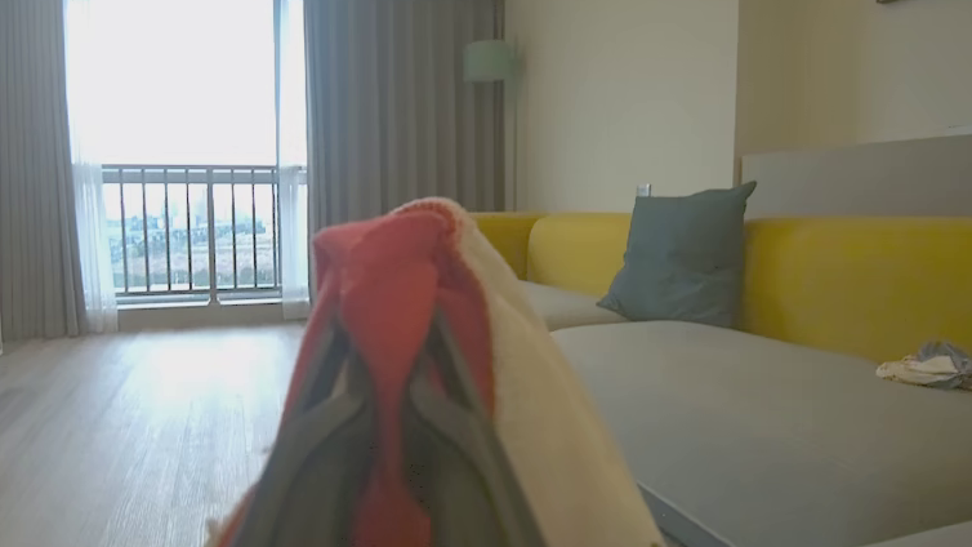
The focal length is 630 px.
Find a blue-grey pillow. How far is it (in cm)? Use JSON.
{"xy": [676, 283], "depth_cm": 181.4}
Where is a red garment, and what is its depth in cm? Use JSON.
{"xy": [378, 312], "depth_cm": 9.5}
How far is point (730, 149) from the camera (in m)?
2.19
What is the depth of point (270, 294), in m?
3.52
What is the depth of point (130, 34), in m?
3.23
